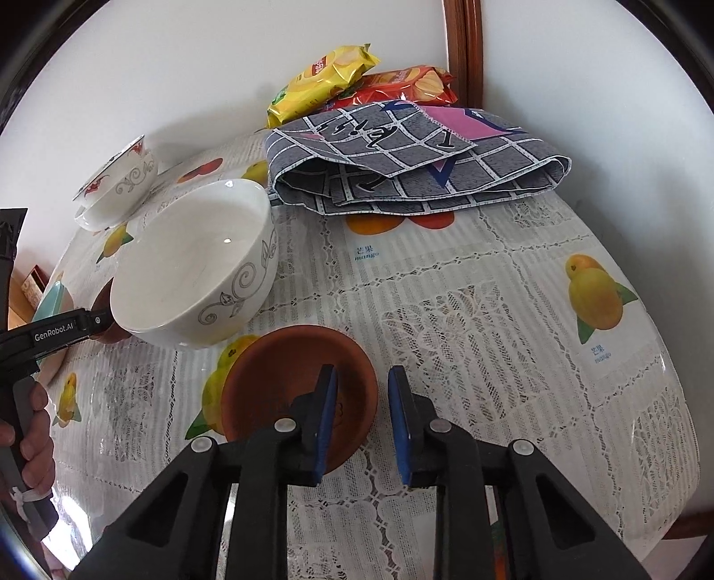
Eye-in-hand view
Point (151, 440) lies at roughly 0.124 metres from the camera.
The distance of point (410, 372) from point (151, 440) is about 0.172 metres.
The distance between the camera and point (379, 391) comes out to 0.133 metres.
